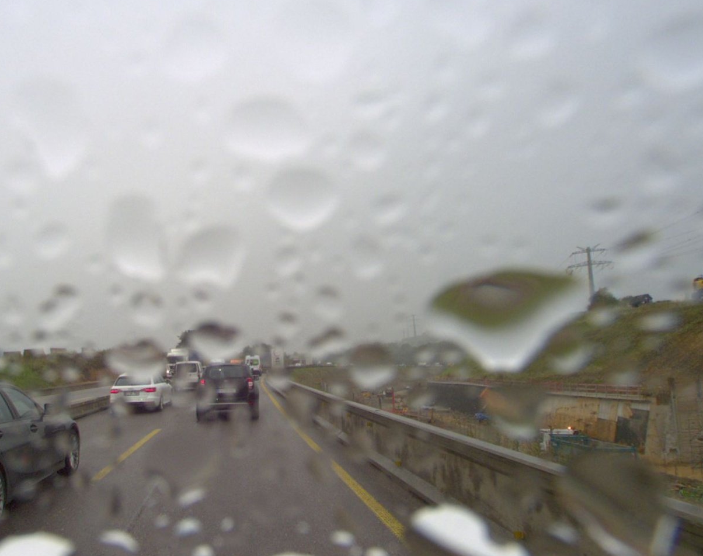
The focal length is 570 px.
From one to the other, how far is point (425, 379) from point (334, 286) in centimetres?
4590

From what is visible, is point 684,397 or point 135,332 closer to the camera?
point 135,332

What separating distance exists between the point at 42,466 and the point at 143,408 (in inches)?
474

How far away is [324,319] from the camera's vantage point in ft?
173

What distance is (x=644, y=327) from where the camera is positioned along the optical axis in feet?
273

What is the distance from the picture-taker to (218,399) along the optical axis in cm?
1470

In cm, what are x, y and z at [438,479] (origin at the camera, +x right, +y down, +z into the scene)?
(83, 203, 590)

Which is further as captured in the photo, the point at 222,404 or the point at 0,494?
the point at 222,404

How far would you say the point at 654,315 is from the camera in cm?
8571

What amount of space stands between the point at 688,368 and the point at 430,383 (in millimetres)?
63028

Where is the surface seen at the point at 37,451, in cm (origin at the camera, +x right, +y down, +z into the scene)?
(-368, 197, 584)

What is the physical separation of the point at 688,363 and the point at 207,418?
200ft

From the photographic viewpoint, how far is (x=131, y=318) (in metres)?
17.8

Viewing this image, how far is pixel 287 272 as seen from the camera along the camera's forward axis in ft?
173

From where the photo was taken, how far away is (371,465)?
26.9ft

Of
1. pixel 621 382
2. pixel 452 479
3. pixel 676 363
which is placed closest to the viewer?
pixel 452 479

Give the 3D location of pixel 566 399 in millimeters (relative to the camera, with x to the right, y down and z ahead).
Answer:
(24666, 14752, 74724)

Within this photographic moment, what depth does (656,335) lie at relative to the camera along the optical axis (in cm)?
7699

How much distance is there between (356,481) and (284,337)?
46.1 meters

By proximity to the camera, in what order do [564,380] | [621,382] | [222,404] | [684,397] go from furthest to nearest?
[564,380], [621,382], [684,397], [222,404]

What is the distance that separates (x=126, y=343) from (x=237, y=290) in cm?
3458

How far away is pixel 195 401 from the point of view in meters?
14.6

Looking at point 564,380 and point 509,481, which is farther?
point 564,380
